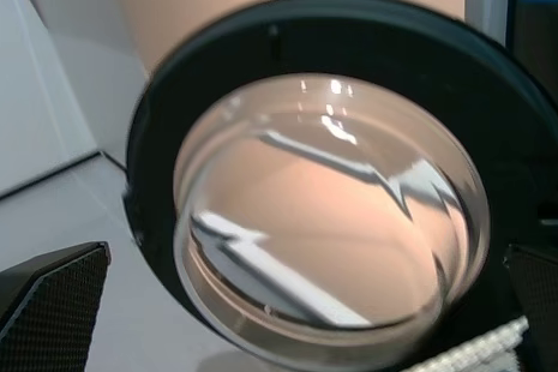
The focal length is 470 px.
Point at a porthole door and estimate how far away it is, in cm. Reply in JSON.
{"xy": [327, 214], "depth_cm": 39.4}
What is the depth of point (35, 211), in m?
1.563
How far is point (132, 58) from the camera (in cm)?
102.8
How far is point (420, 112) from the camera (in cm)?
35.8
